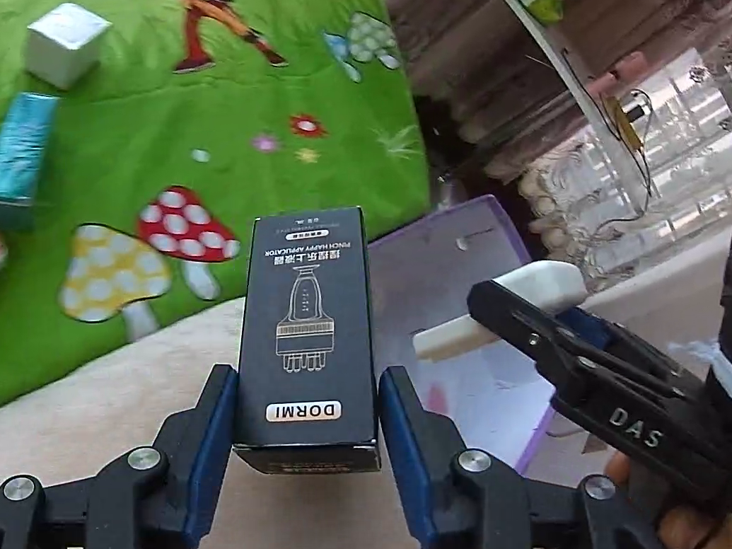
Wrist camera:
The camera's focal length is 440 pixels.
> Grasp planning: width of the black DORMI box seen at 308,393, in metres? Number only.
0.037
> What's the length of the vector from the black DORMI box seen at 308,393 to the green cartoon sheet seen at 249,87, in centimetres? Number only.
28.4
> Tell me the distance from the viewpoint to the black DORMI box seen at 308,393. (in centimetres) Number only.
11.1
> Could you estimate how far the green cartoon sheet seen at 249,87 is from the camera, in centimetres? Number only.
33.0
